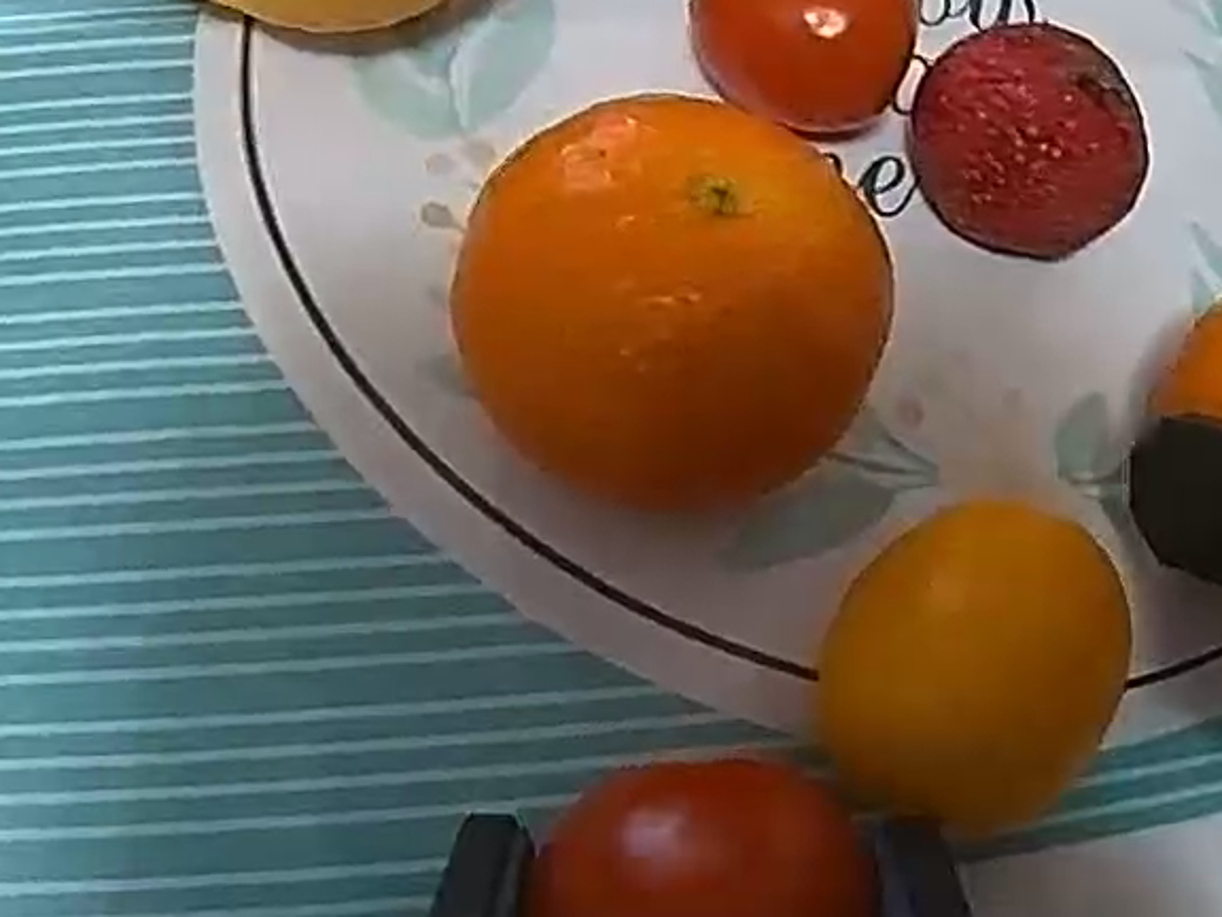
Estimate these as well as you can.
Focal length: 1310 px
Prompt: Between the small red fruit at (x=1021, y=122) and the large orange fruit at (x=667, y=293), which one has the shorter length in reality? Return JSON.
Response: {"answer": "small red fruit"}

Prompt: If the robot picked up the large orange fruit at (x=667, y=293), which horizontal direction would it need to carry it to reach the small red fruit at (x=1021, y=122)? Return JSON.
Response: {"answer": "right"}

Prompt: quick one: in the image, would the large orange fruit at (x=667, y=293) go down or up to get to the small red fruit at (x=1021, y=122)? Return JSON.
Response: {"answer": "up"}

